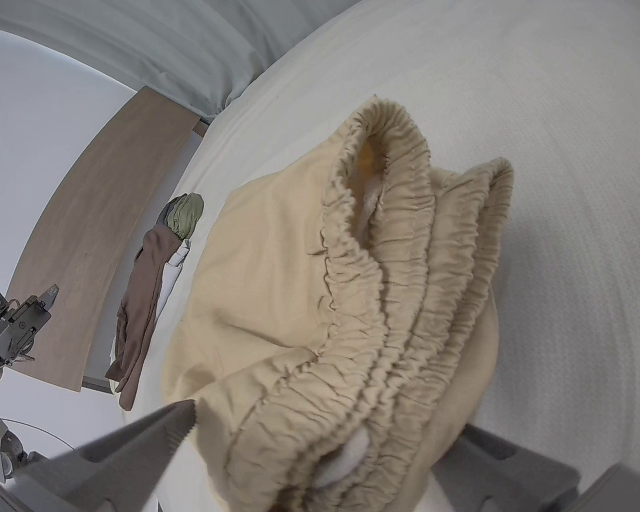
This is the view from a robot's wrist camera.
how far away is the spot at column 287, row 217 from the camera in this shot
The depth is 0.154 meters.
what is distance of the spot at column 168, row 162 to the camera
Somewhere near 0.992 meters.
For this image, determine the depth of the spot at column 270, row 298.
The depth is 0.137 meters.
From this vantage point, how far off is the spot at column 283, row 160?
Approximately 0.272 meters.
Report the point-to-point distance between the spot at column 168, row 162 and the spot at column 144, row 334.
roughly 0.980 meters
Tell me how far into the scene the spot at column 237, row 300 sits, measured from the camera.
About 0.154 meters.
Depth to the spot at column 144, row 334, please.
The spot at column 144, row 334 sits about 0.360 meters away.
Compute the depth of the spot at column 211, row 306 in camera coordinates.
Approximately 0.167 meters.
